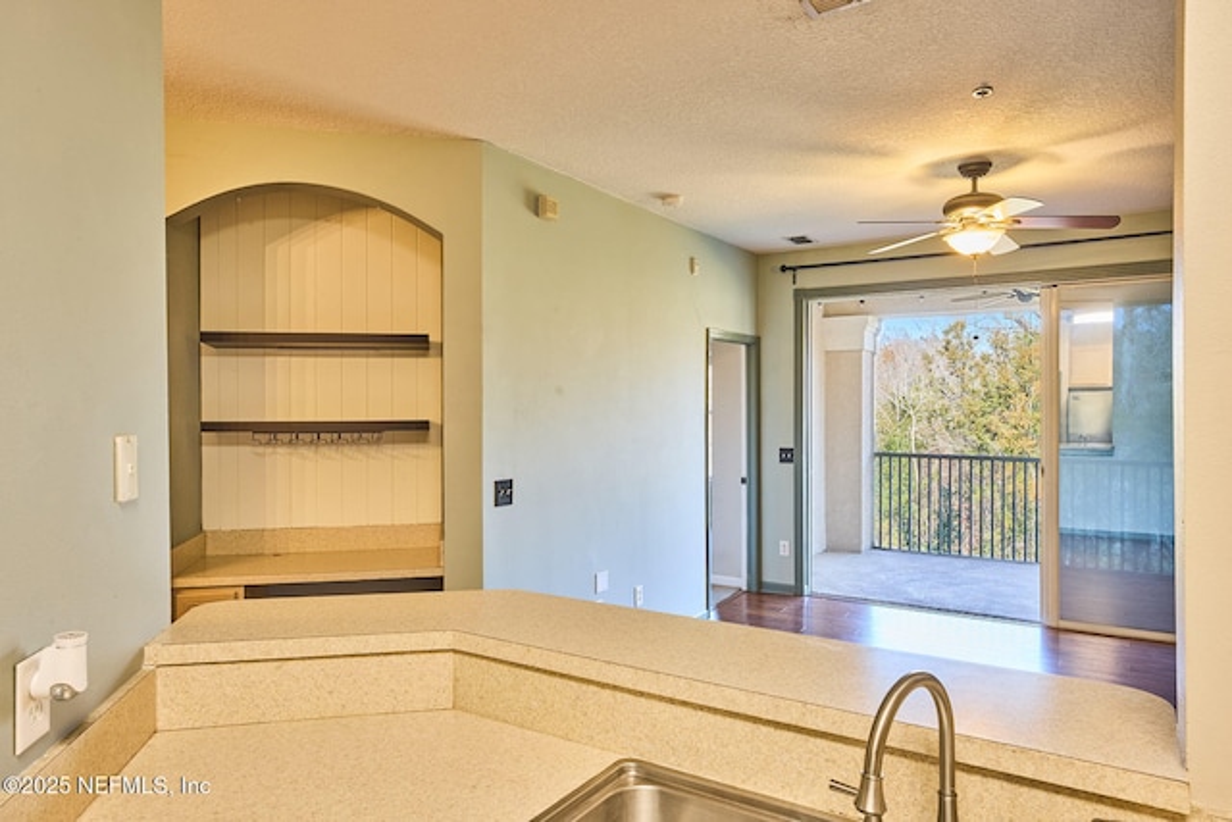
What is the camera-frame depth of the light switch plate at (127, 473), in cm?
134.2
